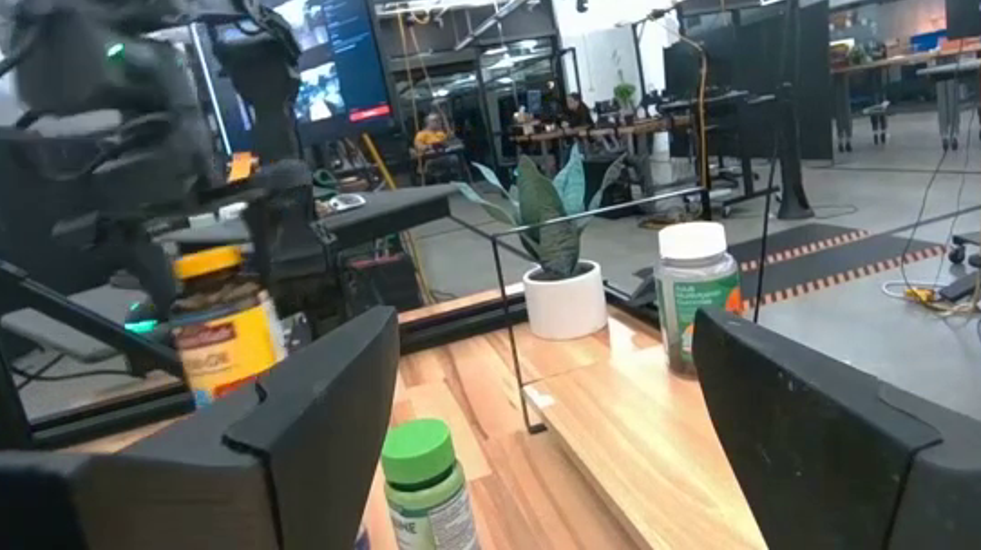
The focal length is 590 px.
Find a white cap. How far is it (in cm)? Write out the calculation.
Location: (692, 241)
Edges: (659, 241), (724, 241)
Size in pixels = 724 − 659 = 65 px
Actual size ≈ 4.8 cm
Distance from the camera = focal length × actual size ÷ size in pixels = 590 × 4.8 ÷ 65 = 43.6 cm
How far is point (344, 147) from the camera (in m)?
1.341
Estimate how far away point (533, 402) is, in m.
0.484
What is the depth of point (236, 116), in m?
1.391
